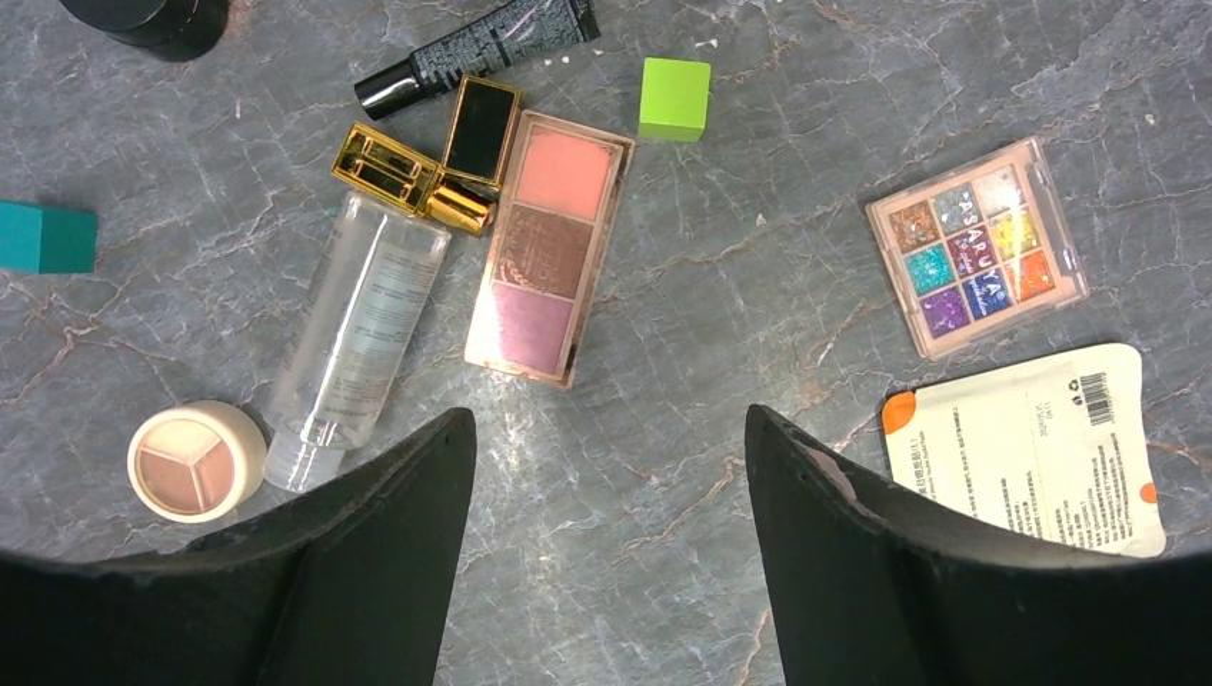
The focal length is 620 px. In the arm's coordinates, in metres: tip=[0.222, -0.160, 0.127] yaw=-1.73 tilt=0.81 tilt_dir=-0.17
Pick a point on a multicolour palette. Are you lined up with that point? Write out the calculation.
Multicolour palette: at (976, 246)
Where the gripper would land, going straight down: (607, 369)
Gap right in the image ≈ 0.153 m
Gap up in the image ≈ 0.051 m
Image right, in the arm's axes = (cos(yaw), sin(yaw)) = (cos(-1.73), sin(-1.73)) = (-0.159, -0.987)
Image up, in the arm's axes = (-sin(yaw), cos(yaw)) = (0.987, -0.159)
Move = gap right × image right + gap up × image up = 0.153 × (-0.159, -0.987) + 0.051 × (0.987, -0.159) = (0.026, -0.159) m
New position = tip + move = (0.222, -0.160) + (0.026, -0.159) = (0.248, -0.319) m
Distance to move = √(0.026² + (-0.159)²) = 0.161 m
Lined up (within 0.02 m)? 0.161 ≥ 0.02, so no
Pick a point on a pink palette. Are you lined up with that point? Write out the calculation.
Pink palette: at (552, 250)
Where the gripper would land, going straight down: (607, 369)
Gap right in the image ≈ -0.021 m
Gap up in the image ≈ 0.050 m
Image right, in the arm's axes = (cos(yaw), sin(yaw)) = (cos(-1.73), sin(-1.73)) = (-0.159, -0.987)
Image up, in the arm's axes = (-sin(yaw), cos(yaw)) = (0.987, -0.159)
Move = gap right × image right + gap up × image up = -0.021 × (-0.159, -0.987) + 0.050 × (0.987, -0.159) = (0.053, 0.013) m
New position = tip + move = (0.222, -0.160) + (0.053, 0.013) = (0.275, -0.147) m
Distance to move = √(0.053² + 0.013²) = 0.055 m
Lined up (within 0.02 m)? 0.055 ≥ 0.02, so no
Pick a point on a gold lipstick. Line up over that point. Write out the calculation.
Gold lipstick: at (412, 175)
Where the gripper would land, going straight down: (607, 369)
Gap right in the image ≈ -0.073 m
Gap up in the image ≈ 0.078 m
Image right, in the arm's axes = (cos(yaw), sin(yaw)) = (cos(-1.73), sin(-1.73)) = (-0.159, -0.987)
Image up, in the arm's axes = (-sin(yaw), cos(yaw)) = (0.987, -0.159)
Move = gap right × image right + gap up × image up = -0.073 × (-0.159, -0.987) + 0.078 × (0.987, -0.159) = (0.089, 0.060) m
New position = tip + move = (0.222, -0.160) + (0.089, 0.060) = (0.311, -0.100) m
Distance to move = √(0.089² + 0.060²) = 0.107 m
Lined up to begin with (within 0.02 m)? 0.107 ≥ 0.02, so no
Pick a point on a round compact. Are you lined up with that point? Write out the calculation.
Round compact: at (196, 458)
Where the gripper would land, going straight down: (607, 369)
Gap right in the image ≈ -0.171 m
Gap up in the image ≈ -0.034 m
Image right, in the arm's axes = (cos(yaw), sin(yaw)) = (cos(-1.73), sin(-1.73)) = (-0.159, -0.987)
Image up, in the arm's axes = (-sin(yaw), cos(yaw)) = (0.987, -0.159)
Move = gap right × image right + gap up × image up = -0.171 × (-0.159, -0.987) + (-0.034) × (0.987, -0.159) = (-0.006, 0.174) m
New position = tip + move = (0.222, -0.160) + (-0.006, 0.174) = (0.216, 0.014) m
Distance to move = √((-0.006)² + 0.174²) = 0.174 m
Lined up (within 0.02 m)? 0.174 ≥ 0.02, so no
